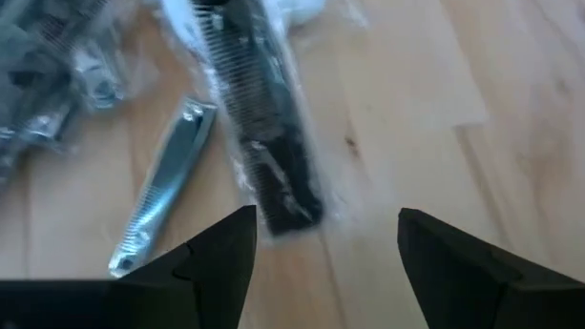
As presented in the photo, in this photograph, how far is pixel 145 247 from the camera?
0.422 feet

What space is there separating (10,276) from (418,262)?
0.520 feet

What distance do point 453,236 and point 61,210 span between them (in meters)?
0.154

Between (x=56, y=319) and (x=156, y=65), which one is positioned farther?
(x=156, y=65)

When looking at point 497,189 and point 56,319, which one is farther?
point 497,189

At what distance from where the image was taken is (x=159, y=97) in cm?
15.2

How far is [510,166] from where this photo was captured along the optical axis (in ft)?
0.485

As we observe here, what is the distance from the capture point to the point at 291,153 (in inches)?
5.57

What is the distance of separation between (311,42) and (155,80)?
8.2cm

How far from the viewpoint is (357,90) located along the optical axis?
15.7 cm

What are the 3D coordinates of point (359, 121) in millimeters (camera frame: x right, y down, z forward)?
(33, -21, 152)

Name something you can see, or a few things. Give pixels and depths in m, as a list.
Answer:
- metal nail clipper [162, 186]: 0.134 m
- wrapped black comb [261, 134]: 0.140 m

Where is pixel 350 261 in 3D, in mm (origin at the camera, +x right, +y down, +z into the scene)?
(25, 42, 134)

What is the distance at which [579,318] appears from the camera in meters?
0.044

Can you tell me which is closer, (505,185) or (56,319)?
(56,319)

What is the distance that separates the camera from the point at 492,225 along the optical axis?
0.459ft

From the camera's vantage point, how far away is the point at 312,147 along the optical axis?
0.148 metres

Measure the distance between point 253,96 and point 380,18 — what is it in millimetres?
87
